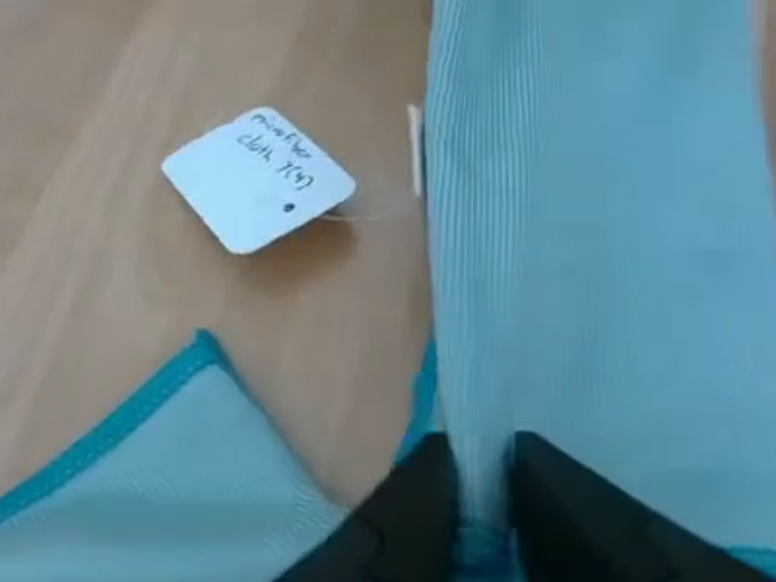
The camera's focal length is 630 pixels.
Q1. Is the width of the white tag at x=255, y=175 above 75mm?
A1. no

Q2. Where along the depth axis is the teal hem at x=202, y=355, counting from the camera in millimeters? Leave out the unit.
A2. 145

